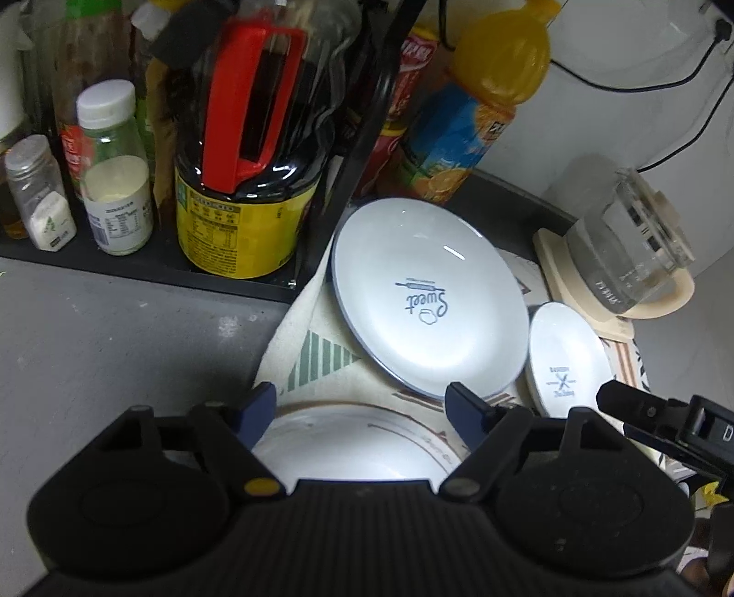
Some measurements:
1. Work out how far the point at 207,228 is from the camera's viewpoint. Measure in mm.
Looks like 196 millimeters.
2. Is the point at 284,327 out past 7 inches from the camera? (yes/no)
yes
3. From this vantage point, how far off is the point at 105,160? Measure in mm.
Looks like 171 millimeters.
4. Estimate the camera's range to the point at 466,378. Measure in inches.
Close to 11.5 inches.
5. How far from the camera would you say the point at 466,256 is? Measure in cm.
I'd say 35.4 centimeters.
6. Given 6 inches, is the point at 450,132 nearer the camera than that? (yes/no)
no
